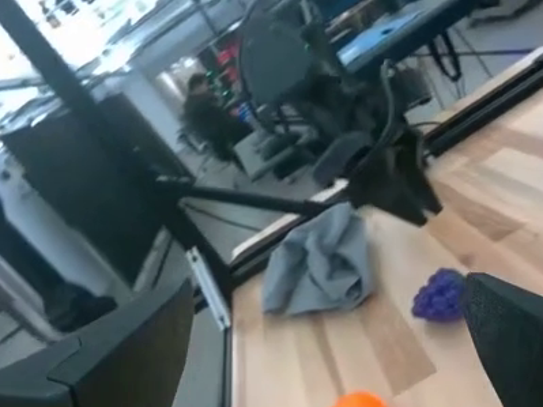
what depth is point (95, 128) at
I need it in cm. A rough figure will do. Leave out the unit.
70
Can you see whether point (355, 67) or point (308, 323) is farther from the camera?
point (355, 67)
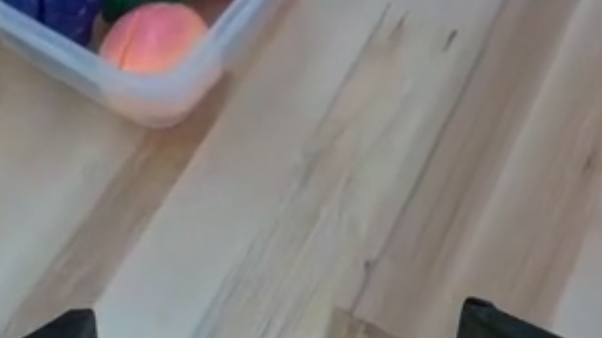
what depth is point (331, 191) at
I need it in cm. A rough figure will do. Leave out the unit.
32
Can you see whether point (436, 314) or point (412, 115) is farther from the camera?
point (412, 115)
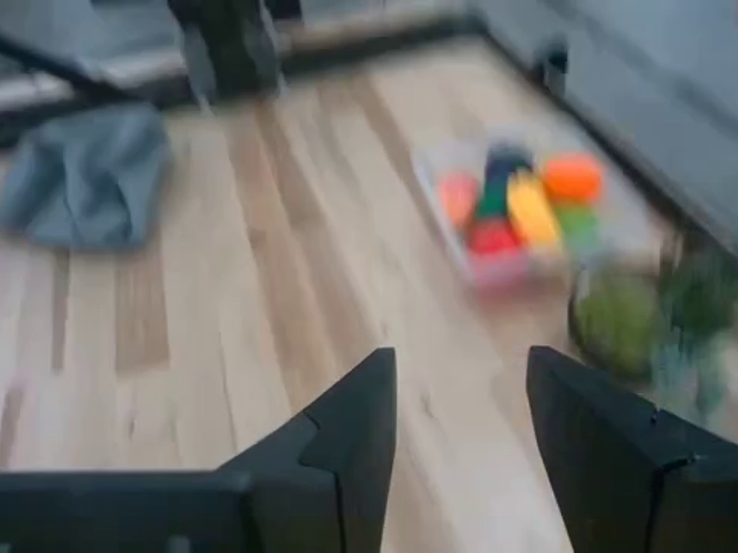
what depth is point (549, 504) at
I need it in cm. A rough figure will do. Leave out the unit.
33
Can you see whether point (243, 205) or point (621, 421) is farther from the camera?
point (243, 205)
